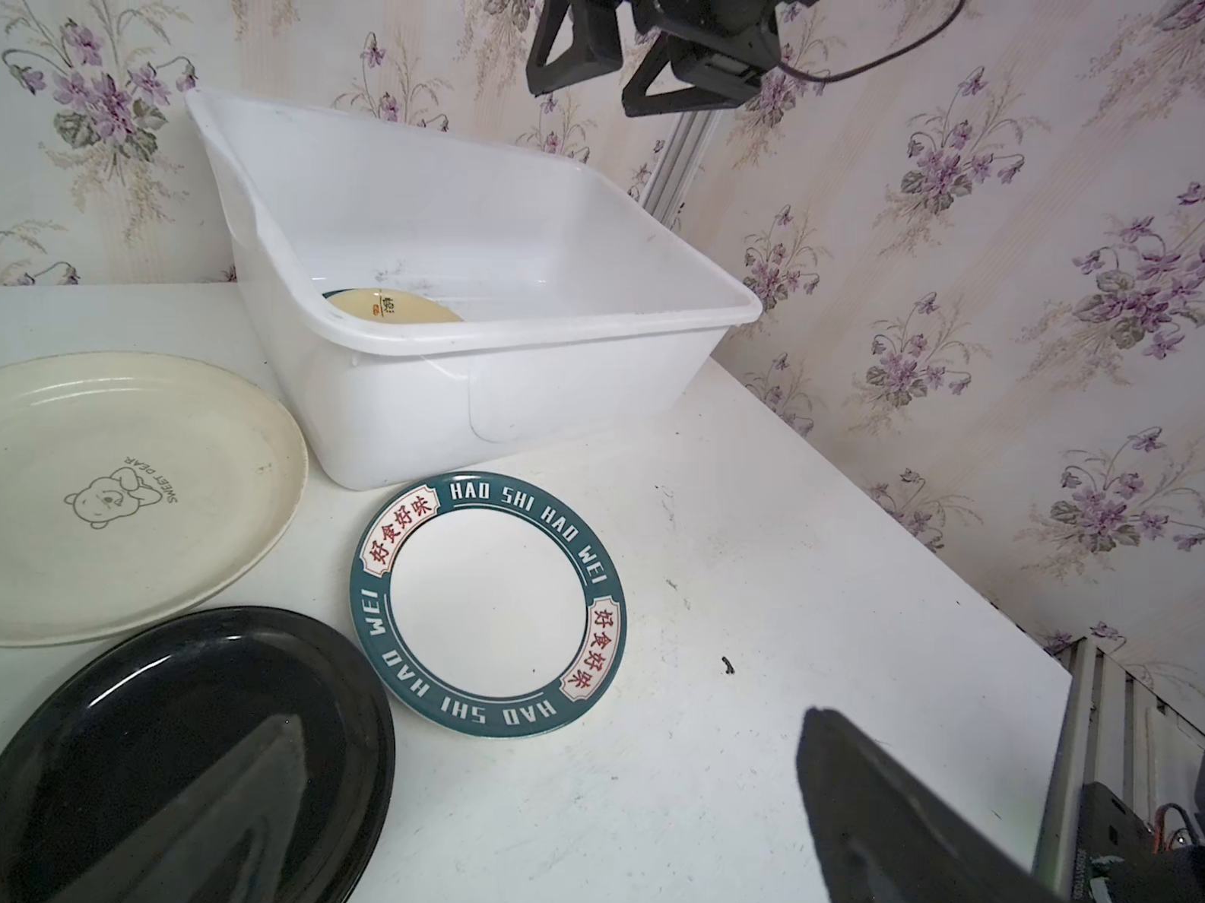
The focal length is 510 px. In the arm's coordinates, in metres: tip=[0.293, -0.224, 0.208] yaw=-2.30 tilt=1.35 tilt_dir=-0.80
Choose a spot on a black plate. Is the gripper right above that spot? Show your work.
Black plate: pixel (134, 711)
Going straight down, the gripper lands: below the image
Offset right in the image ≈ -0.136 m
Offset up in the image ≈ 0.069 m
Image right, in the arm's axes = (cos(yaw), sin(yaw)) = (cos(-2.30), sin(-2.30)) = (-0.666, -0.746)
Image up, in the arm's axes = (-sin(yaw), cos(yaw)) = (0.746, -0.666)
Move = offset right · image right + offset up · image up = -0.136 · (-0.666, -0.746) + 0.069 · (0.746, -0.666) = (0.142, 0.056) m
Goal = tip + move = (0.293, -0.224) + (0.142, 0.056) = (0.435, -0.168) m
Distance to move = √(0.142² + 0.056²) = 0.153 m
Lined up (within 0.02 m)? 0.153 ≥ 0.02, so no
